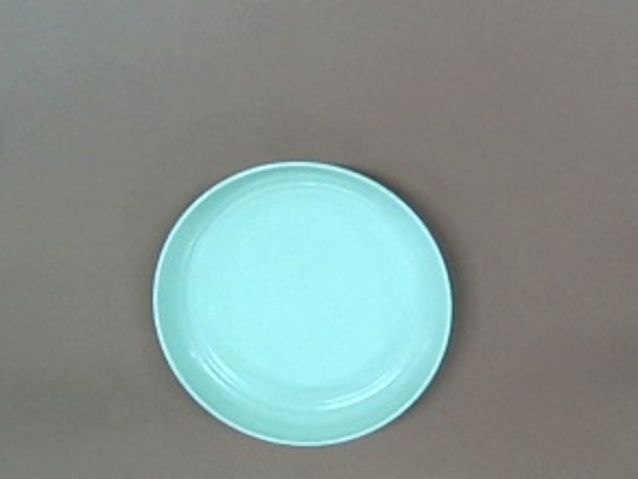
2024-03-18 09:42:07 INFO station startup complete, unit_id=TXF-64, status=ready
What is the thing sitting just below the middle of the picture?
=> It is a round, pale turquoise plate with a raised rim.
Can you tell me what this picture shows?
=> A single light turquoise plate rests on a plain brownish-grey surface.
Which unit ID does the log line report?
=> TXF-64
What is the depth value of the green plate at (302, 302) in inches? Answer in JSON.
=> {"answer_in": 23.4}
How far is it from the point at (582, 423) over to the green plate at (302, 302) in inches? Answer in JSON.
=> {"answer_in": 8.6}
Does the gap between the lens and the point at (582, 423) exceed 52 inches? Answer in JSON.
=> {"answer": false}
